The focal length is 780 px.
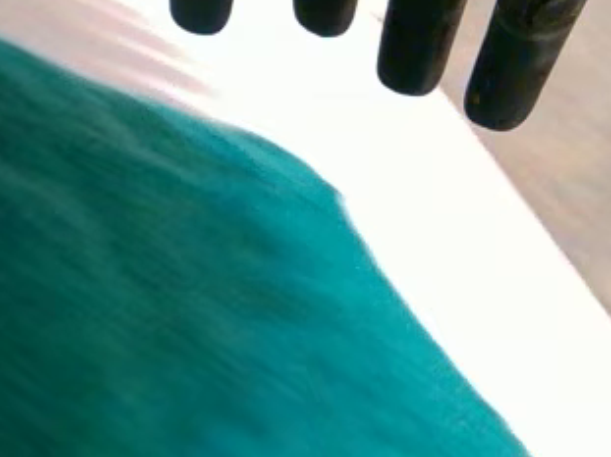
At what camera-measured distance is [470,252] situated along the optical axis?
22.58 inches

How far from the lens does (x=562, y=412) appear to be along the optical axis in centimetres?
50.1

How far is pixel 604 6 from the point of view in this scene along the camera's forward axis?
2.527 ft

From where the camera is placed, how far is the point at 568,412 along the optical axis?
1.664 ft

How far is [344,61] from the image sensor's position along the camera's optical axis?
665 millimetres

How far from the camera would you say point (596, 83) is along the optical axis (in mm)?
758

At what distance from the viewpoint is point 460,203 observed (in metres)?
0.633

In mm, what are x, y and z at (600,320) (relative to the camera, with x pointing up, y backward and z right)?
(-76, -664, 233)

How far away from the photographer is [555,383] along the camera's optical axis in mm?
522

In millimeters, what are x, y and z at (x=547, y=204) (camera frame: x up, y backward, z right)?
(19, -757, 216)

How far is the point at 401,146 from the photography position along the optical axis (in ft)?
2.054
